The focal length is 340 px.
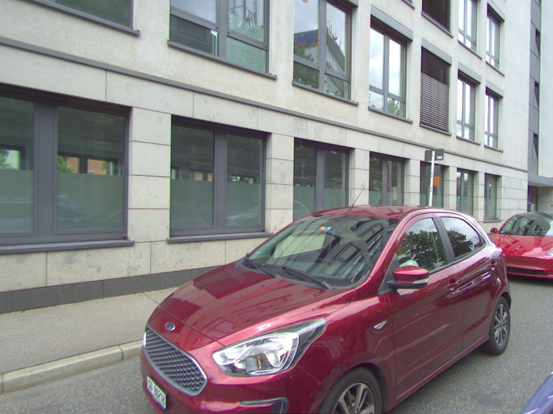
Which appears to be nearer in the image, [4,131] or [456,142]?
[4,131]

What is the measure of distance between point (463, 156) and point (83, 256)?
1266 cm

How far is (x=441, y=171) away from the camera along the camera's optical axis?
1004 cm

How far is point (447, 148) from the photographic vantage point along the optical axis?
38.6 feet

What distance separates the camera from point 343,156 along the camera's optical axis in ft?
29.2

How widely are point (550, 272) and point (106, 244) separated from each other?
26.0 ft

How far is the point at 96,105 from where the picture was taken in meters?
5.13

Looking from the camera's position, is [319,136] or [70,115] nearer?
[70,115]

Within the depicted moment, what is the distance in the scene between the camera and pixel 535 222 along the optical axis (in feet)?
28.2

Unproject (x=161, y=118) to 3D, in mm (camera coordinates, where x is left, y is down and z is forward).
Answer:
(1841, -1366, 5534)

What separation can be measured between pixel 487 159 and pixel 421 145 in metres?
5.47

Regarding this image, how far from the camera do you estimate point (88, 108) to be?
506 centimetres

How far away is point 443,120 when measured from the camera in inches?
466

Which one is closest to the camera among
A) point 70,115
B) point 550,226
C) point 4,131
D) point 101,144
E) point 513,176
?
point 4,131

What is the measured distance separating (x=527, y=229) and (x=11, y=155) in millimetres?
10899

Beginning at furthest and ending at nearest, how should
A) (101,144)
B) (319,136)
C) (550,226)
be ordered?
1. (550,226)
2. (319,136)
3. (101,144)

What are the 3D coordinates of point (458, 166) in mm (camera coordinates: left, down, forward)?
(-6696, -1437, 12382)

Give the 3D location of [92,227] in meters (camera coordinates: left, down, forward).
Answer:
(2.71, 0.30, 5.17)

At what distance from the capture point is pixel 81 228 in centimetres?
510

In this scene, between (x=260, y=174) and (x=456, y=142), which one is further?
(x=456, y=142)

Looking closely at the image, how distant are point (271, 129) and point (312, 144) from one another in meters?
1.39

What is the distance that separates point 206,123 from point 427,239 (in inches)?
172

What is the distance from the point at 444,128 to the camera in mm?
12111
